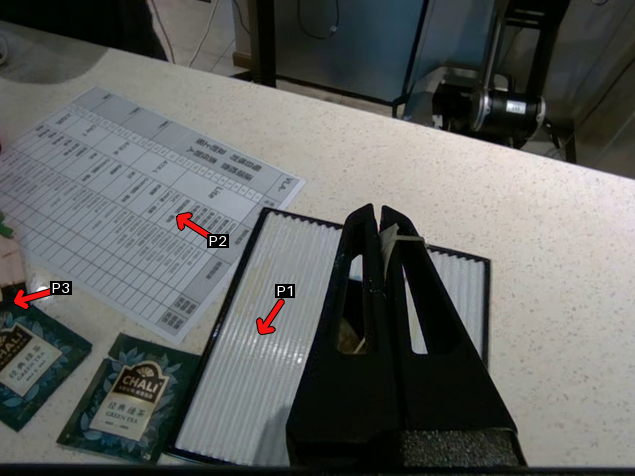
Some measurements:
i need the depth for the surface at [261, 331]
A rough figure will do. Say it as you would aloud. two hundred four millimetres
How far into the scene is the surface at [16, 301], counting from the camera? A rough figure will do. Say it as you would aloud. three hundred fifty-nine millimetres
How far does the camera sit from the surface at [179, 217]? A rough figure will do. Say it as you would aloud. four hundred twenty-four millimetres
